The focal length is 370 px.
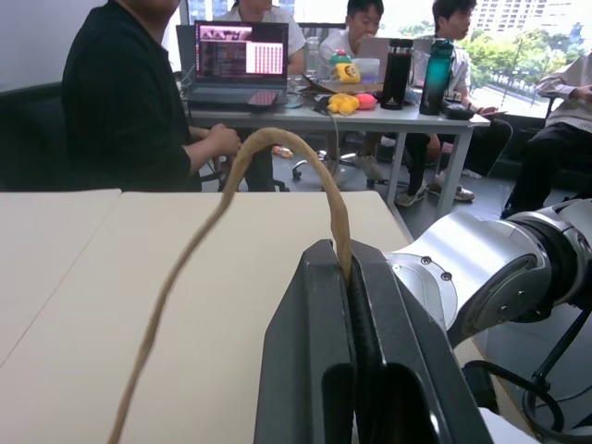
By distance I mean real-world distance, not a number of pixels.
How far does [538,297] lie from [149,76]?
847mm

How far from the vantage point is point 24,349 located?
31.4cm

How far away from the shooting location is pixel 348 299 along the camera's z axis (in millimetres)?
76

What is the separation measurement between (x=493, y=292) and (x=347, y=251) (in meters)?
0.153

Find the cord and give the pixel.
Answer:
(272,136)

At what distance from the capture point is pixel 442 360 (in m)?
0.061

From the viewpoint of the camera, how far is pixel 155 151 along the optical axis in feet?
2.700

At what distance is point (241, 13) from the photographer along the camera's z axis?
1.370 m

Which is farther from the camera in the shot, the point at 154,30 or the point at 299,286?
the point at 154,30

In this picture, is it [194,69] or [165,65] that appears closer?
[165,65]

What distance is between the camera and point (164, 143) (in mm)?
831

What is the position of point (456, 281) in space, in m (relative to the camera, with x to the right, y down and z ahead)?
(0.085, 0.032, 0.195)

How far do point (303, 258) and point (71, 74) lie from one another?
2.955 ft

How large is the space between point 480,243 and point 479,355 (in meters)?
0.135

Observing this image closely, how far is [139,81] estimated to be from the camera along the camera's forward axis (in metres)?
0.793

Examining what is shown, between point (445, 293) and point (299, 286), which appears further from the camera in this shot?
point (445, 293)

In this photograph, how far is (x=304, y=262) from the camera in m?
0.079

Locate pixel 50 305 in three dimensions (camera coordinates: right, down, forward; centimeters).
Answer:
(-24.7, 8.3, 36.1)
